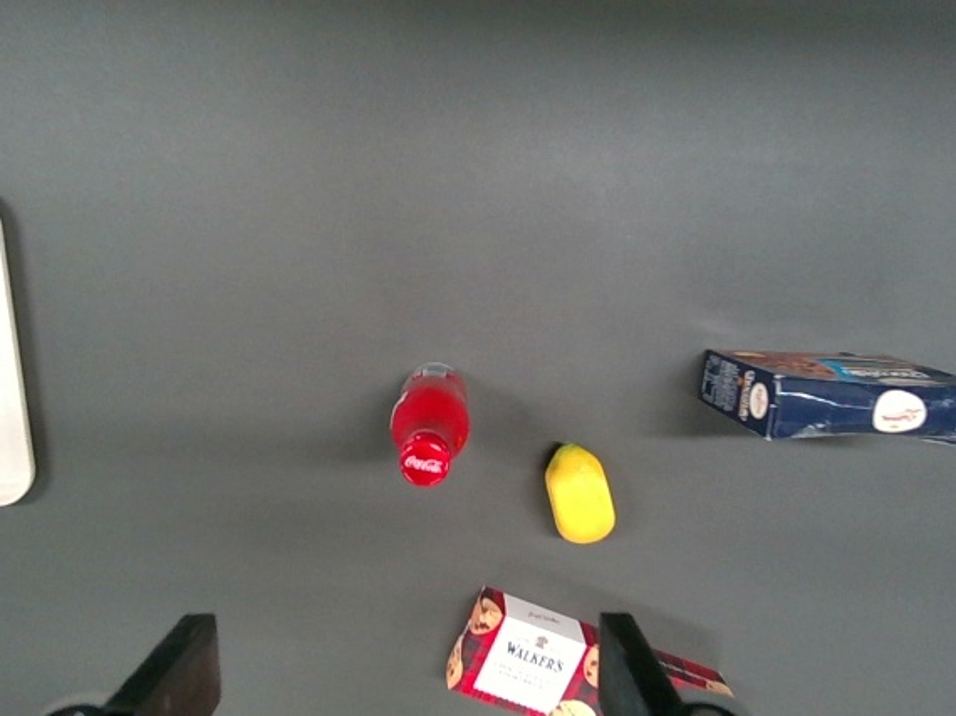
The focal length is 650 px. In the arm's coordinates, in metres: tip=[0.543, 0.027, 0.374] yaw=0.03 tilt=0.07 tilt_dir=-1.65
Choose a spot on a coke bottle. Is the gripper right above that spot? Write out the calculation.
Coke bottle: pixel (428, 420)
Spot straight below the gripper: (431, 409)
Offset right in the image ≈ -0.002 m
Offset up in the image ≈ -0.004 m
Image right, in the arm's axes = (cos(yaw), sin(yaw)) = (cos(0.03), sin(0.03)) = (1.000, 0.030)
Image up, in the arm's axes = (-sin(yaw), cos(yaw)) = (-0.030, 1.000)
Move = offset right × image right + offset up × image up = -0.002 × (1.000, 0.030) + (-0.004) × (-0.030, 1.000) = (-0.002, -0.004) m
Goal = tip + move = (0.543, 0.027) + (-0.002, -0.004) = (0.541, 0.023) m
Length of the move = √((-0.002)² + (-0.004)²) = 0.004 m
Lined up (within 0.02 m)? 0.004 < 0.02, so yes
